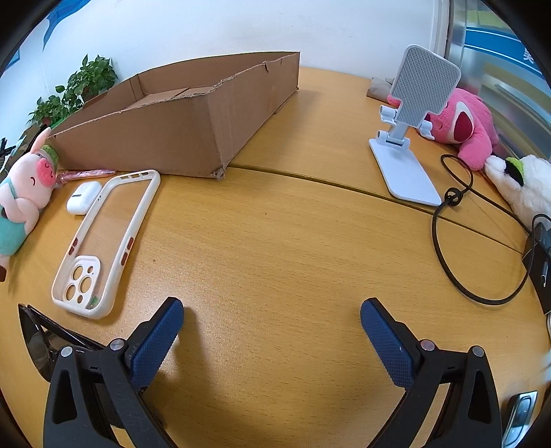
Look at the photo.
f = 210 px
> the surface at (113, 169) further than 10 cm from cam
yep
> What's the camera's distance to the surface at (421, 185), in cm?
approx. 18.1 cm
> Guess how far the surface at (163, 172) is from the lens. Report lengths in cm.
approx. 19.3 cm
